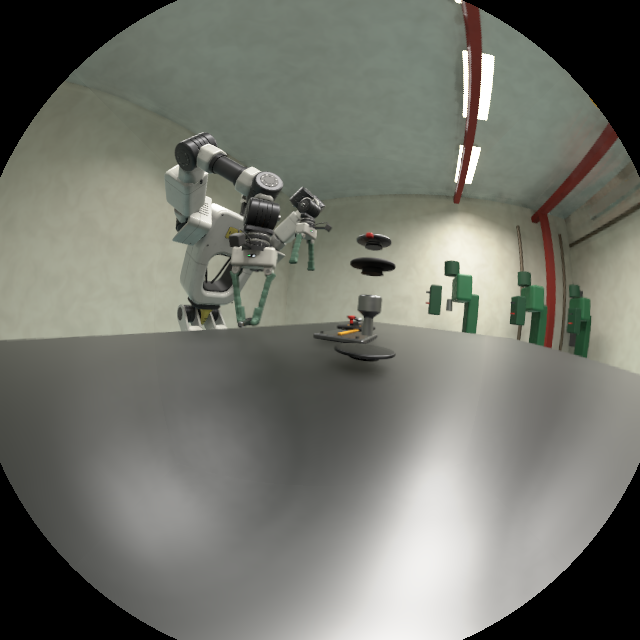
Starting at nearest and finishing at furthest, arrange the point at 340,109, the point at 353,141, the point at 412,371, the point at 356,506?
the point at 356,506, the point at 412,371, the point at 340,109, the point at 353,141

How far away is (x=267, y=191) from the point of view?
0.418m

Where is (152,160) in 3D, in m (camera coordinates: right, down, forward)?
(-2.796, -2.663, 1.987)

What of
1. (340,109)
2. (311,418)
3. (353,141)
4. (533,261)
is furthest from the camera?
(533,261)

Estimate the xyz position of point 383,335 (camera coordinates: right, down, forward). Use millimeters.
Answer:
(244, 60, 786)

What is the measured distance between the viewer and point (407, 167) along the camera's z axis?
3.482m

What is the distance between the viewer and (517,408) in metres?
0.142

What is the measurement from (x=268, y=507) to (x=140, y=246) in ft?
12.469

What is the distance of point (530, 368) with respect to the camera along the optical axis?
11.82 inches

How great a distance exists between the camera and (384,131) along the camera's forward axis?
255.5 centimetres

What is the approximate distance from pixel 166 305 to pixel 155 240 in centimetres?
112.8

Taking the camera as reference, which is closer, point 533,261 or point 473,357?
point 473,357

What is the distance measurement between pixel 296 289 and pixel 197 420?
607.5 centimetres

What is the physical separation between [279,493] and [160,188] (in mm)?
4180

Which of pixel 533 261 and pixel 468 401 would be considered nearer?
pixel 468 401

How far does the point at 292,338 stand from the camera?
0.527 metres

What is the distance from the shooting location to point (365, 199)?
5.106 m

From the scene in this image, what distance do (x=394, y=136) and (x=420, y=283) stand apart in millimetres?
3313

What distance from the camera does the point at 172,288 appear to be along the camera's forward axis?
9.892 feet

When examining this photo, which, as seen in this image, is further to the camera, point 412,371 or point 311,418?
point 412,371

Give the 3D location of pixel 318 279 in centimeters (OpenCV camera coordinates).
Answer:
(-4.2, -112.1, 577.2)

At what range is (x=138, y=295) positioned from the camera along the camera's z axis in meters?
2.441

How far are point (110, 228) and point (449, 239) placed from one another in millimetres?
6704
